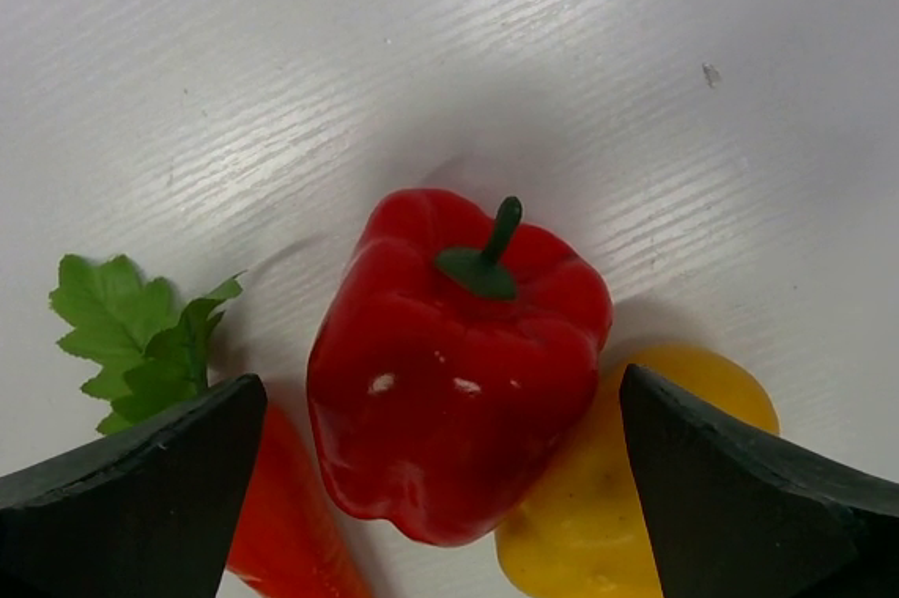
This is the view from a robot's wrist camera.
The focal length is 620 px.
Question: Would a line sliding down from the top of the photo reach the carrot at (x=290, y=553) before the red bell pepper at (x=451, y=378)?
Answer: no

Question: Passing an item from the spot of the red bell pepper at (x=451, y=378) to the spot of the carrot, which image direction does it move: right or left?
Answer: left

Question: If this photo were mirrored left-to-right, would the red bell pepper at (x=451, y=378) then appear to the right of the carrot?
Answer: no

Question: If the gripper ignored the item closer to the image's top edge, which of the carrot or the red bell pepper at (x=451, y=378) would it pick?
Answer: the carrot

